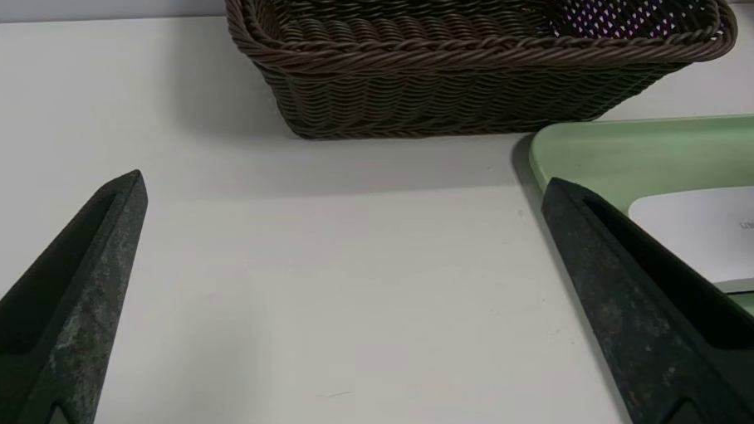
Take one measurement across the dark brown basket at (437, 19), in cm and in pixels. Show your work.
True span ~ 29.0 cm
Edges: (228, 21), (734, 21)
Span in the image = 734 - 228 = 506 px
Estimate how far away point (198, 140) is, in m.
0.38
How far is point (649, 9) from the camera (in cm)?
35.7
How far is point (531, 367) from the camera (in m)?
0.28
